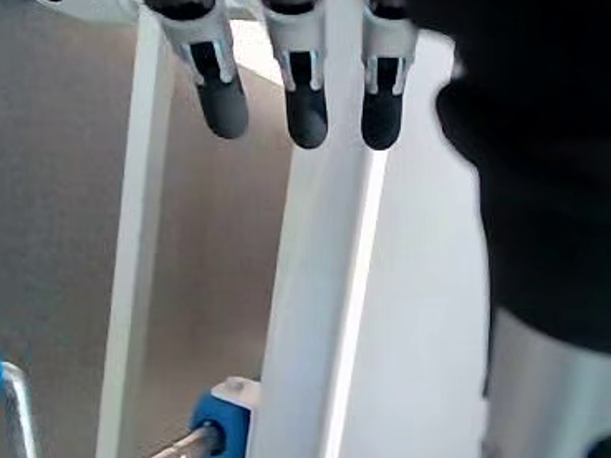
<question>Which has more distance from the camera: the point at (45, 10) or the point at (267, 387)?</question>
<answer>the point at (45, 10)</answer>
<question>What distance is there between the point at (267, 387) and the point at (45, 10)?</question>
<answer>489 mm</answer>
<question>Tell me whether the point at (509, 419) is closer to the camera than the point at (174, 12). Return a boolean.</question>
<answer>true</answer>
<question>i need the depth for the point at (490, 270)</question>
<answer>70 mm</answer>
<question>At what distance from the camera does the point at (7, 263) appear?</question>
<answer>559 mm</answer>
<question>Find out if the point at (568, 419) is farther than 30 mm from the camera
Return a boolean.</question>
<answer>true</answer>
<question>Measure the point at (174, 12) to the point at (568, 419), straight line.</question>
<answer>119 mm</answer>
<question>Now find how far the point at (7, 263) is from the point at (509, 419).</question>
<answer>588 mm</answer>
